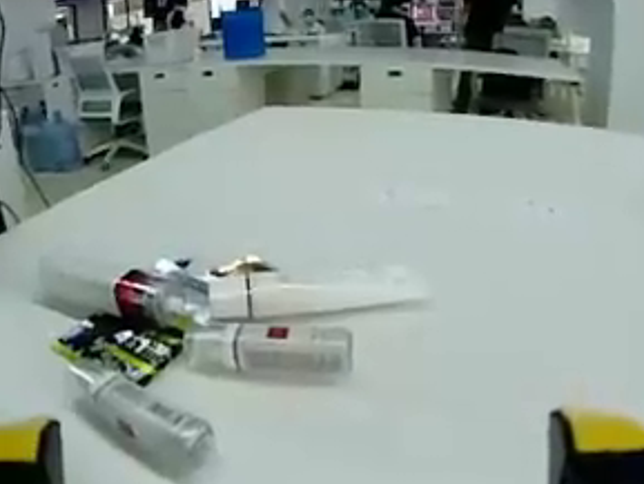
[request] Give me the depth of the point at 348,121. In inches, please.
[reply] Roughly 41.7 inches.
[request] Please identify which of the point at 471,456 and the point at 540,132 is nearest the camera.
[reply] Looks like the point at 471,456.
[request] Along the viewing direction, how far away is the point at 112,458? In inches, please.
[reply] Looks like 10.0 inches.
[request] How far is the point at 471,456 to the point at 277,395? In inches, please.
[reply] The distance is about 5.3 inches.
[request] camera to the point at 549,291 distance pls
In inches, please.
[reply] It's about 15.9 inches away.
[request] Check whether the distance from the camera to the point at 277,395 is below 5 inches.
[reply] No
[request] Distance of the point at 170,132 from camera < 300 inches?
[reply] Yes
